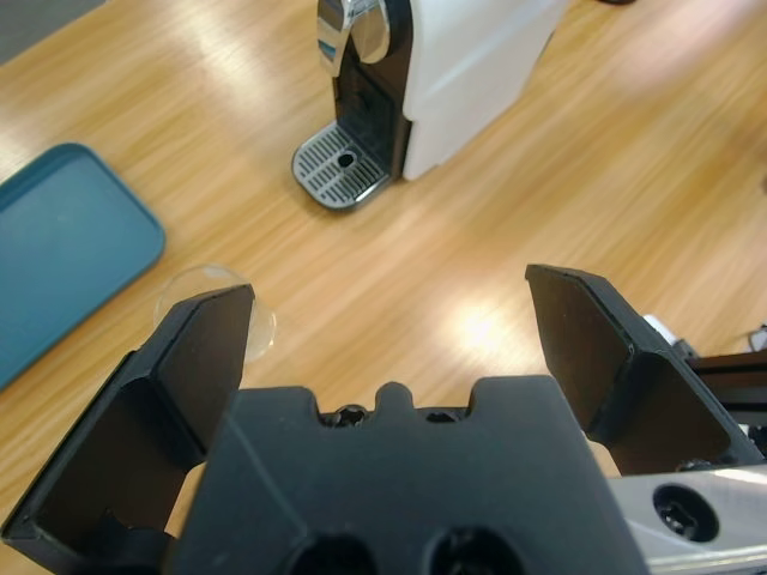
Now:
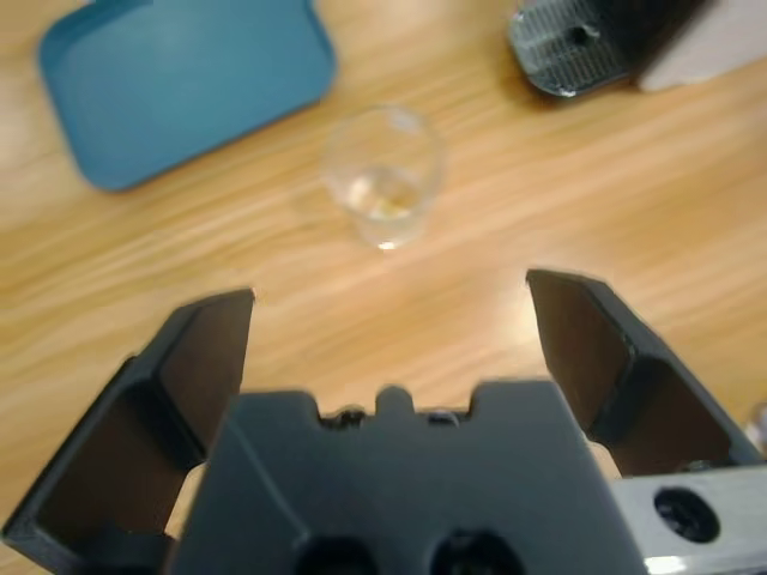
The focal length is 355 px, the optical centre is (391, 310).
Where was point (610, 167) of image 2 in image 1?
[406, 240]
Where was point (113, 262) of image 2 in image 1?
[4, 462]
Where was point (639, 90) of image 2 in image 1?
[406, 180]
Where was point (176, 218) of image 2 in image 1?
[52, 401]
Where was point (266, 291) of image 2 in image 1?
hidden
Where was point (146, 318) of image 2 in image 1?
hidden
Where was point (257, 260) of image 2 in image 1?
hidden
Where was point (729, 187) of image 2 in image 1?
[497, 225]
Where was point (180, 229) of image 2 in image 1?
[57, 410]
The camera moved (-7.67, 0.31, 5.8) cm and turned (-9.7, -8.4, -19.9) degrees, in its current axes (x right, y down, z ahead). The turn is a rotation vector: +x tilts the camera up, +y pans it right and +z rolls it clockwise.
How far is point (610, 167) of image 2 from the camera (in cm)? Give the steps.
Same point in image 1: (406, 240)
Lens distortion: small
Without the rotation = (406, 240) rotated by (9.7, 8.4, 19.9) degrees = (496, 193)
Disparity in x = 496 − 610 = -114 px
Pixels from centre = 496 − 391 = 105 px
Depth = (focal length × move right − pixels from centre × move ahead) ÷ disparity = (355 × (-7.67) − 105 × 5.8) ÷ (-114) = (-2722.85 − 609) ÷ (-114) = -3331.85 ÷ (-114) = 29.2 cm
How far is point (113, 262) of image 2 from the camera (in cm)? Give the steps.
Same point in image 1: (4, 462)
Lens distortion: too large to triangulate
Depth ≈ 29.8 cm
